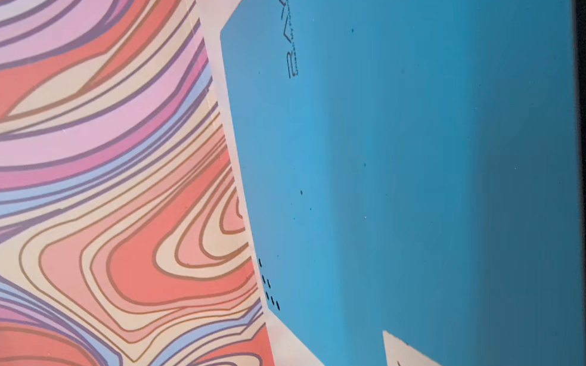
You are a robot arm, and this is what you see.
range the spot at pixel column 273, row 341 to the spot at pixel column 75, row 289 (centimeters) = 23
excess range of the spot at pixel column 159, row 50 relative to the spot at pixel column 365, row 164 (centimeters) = 28
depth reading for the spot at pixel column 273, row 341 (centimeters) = 51
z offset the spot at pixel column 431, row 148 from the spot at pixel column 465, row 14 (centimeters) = 2
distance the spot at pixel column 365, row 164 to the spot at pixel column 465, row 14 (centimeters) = 8
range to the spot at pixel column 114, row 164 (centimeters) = 46
